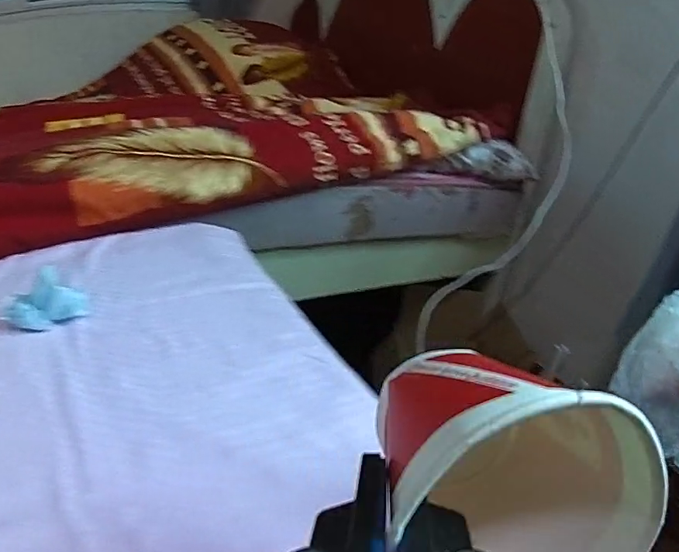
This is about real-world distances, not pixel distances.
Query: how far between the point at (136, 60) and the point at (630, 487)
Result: ~185.8 centimetres
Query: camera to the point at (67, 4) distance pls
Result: ~147.2 centimetres
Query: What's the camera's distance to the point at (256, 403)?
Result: ~29.3 centimetres
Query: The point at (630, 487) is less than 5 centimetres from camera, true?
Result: no
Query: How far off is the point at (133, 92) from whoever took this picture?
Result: ~138.9 centimetres
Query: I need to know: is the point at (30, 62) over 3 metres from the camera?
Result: no
